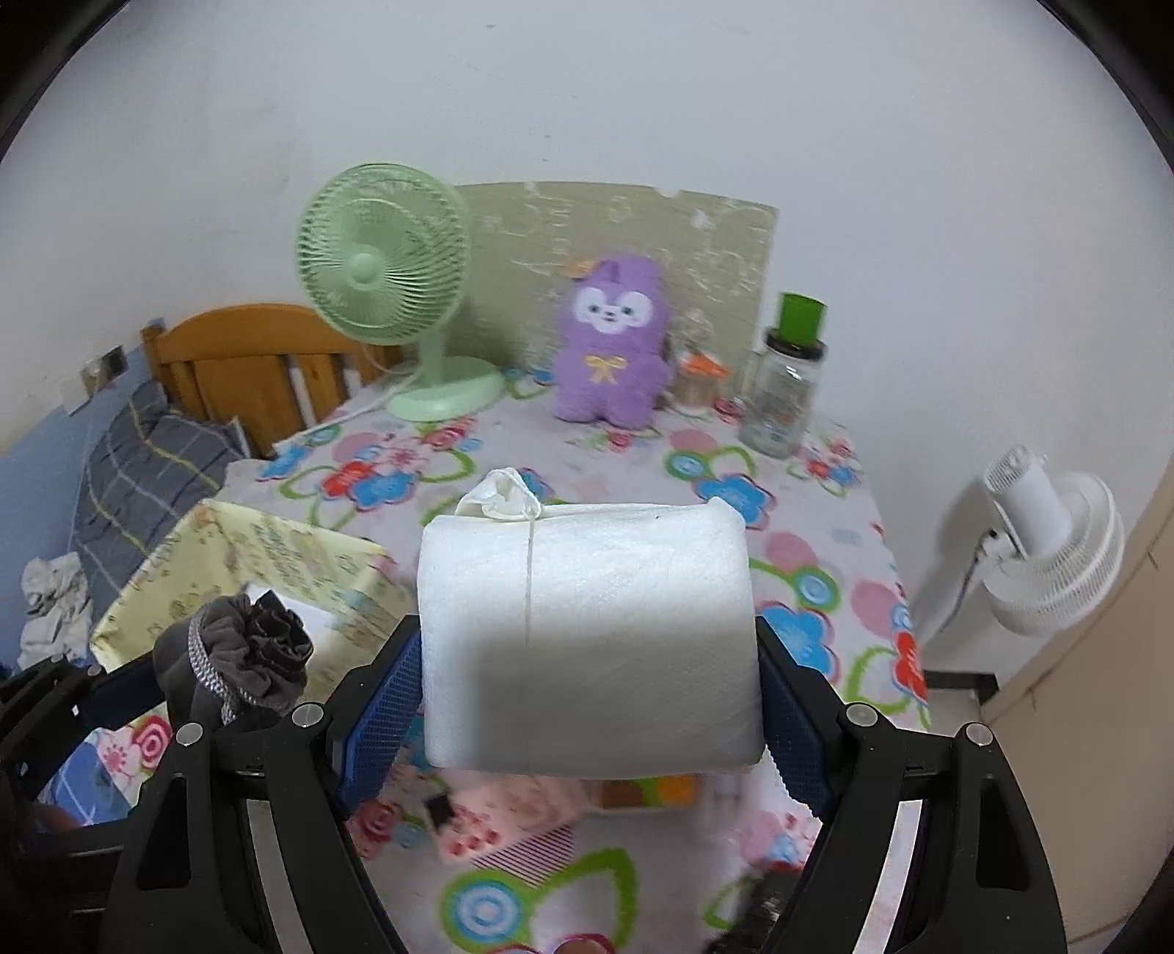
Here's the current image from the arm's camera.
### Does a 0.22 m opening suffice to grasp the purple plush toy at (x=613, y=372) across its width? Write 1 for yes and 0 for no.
1

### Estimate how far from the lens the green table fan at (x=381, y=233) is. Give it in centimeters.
35.5

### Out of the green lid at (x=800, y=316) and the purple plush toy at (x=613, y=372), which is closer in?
green lid

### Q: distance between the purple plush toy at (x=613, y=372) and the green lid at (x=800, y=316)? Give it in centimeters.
21.8

